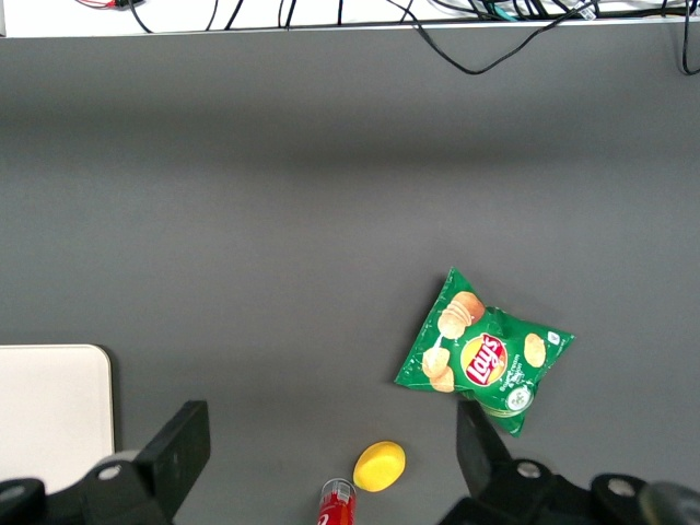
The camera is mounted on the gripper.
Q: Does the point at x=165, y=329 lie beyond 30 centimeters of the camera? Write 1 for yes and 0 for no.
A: 1
